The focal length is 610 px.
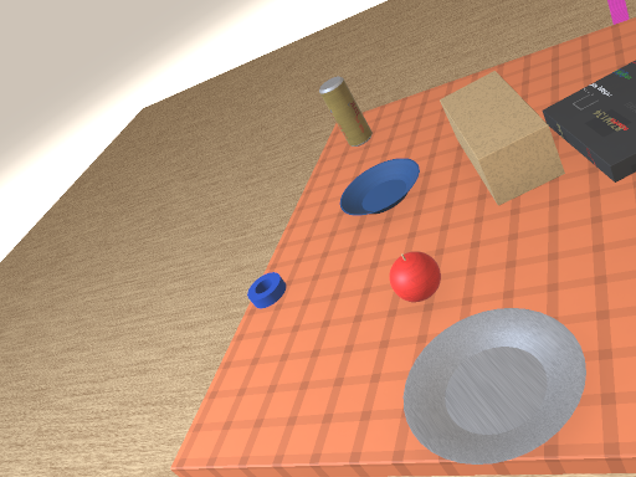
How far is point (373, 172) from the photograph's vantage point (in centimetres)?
106.8

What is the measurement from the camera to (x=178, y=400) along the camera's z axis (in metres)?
2.431

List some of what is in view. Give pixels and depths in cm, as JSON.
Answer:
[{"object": "plate", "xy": [380, 188], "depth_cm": 104.4}]

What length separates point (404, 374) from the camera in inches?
27.60

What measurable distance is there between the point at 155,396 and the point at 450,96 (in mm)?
1983

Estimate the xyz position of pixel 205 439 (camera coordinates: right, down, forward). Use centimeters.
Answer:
(-14.6, 26.1, 79.4)

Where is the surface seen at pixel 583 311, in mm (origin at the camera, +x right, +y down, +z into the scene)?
(285, 78, 638)

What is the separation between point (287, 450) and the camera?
27.80 inches

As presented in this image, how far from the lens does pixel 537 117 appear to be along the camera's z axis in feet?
2.660

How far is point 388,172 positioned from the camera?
105.5 cm

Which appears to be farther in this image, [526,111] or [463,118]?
[463,118]

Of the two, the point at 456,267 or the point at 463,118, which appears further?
the point at 463,118

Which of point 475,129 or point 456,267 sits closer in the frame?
point 456,267

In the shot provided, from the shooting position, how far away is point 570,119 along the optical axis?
2.842 feet

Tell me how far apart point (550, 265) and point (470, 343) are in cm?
14.3

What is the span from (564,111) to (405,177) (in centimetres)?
26.9

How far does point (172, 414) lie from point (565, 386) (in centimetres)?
206.1

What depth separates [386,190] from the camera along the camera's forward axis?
102.7cm
